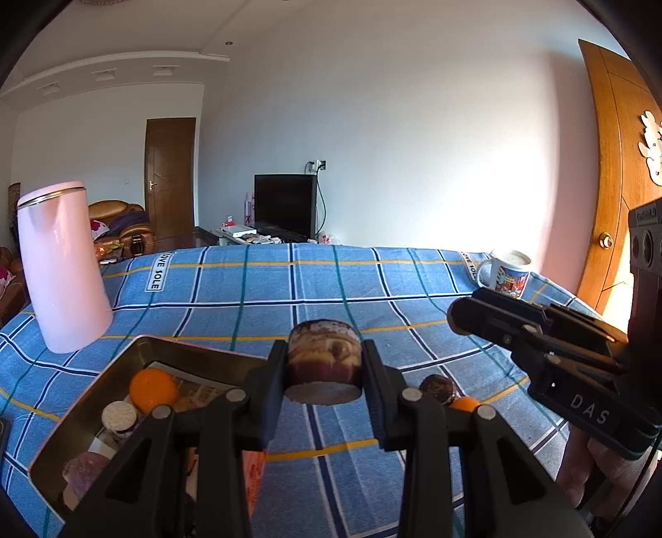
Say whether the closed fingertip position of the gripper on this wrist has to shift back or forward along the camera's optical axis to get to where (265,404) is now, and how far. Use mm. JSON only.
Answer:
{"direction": "back", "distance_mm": 57}

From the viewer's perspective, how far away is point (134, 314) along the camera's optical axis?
303 millimetres

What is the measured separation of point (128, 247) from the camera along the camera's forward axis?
2301 millimetres

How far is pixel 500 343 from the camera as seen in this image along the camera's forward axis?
10.1 cm

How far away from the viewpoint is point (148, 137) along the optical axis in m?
2.788

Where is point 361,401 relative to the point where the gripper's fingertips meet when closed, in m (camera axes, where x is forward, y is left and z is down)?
(0.083, -0.035, 0.074)

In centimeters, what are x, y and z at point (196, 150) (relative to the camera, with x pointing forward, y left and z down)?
(347.8, 216.8, -224.8)

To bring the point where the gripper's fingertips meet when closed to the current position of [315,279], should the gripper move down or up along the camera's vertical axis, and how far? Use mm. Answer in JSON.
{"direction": "up", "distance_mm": 41}

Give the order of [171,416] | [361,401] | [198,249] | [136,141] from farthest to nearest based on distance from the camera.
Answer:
[136,141] > [198,249] > [361,401] > [171,416]

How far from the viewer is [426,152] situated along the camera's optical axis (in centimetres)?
112.5

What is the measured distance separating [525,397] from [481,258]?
394 mm

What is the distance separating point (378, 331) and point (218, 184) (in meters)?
3.418

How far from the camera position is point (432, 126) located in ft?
3.424

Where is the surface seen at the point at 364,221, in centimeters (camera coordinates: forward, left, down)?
(154.2, -25.6, -38.8)

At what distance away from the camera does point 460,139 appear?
96.7 centimetres

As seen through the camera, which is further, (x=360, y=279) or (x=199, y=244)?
(x=199, y=244)

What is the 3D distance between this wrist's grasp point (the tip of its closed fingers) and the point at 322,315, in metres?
0.222

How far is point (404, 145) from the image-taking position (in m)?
1.197

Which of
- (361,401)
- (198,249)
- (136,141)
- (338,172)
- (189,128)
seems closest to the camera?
(361,401)

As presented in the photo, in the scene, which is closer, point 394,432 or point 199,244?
point 394,432

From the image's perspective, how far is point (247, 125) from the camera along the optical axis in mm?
2252

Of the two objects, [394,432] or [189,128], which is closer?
[394,432]

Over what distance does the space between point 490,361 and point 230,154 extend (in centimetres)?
321.8

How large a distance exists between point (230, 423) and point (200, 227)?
4.508 metres

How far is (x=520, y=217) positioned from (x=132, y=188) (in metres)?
4.527

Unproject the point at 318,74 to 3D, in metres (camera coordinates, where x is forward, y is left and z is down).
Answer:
(1.427, 0.039, -1.574)

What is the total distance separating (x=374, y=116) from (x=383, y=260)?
1270 millimetres
